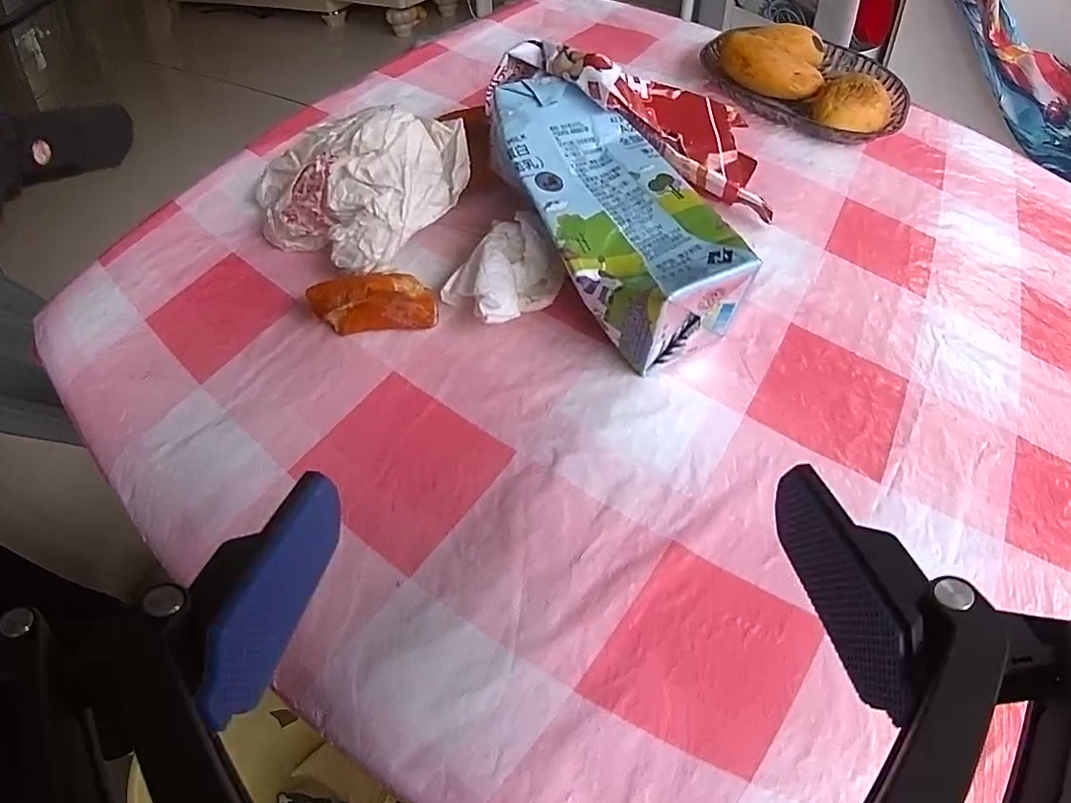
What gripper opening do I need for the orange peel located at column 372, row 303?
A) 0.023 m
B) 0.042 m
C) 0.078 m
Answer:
A
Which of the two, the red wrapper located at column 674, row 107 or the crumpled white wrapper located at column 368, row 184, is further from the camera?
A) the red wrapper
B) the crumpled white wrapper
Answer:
A
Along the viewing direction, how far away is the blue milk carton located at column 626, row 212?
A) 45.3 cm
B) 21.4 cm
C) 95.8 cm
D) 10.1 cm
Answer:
B
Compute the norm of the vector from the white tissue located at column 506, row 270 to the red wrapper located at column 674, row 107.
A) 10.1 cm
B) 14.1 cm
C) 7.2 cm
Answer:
B
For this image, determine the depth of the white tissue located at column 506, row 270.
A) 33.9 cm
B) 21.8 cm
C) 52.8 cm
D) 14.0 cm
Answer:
B
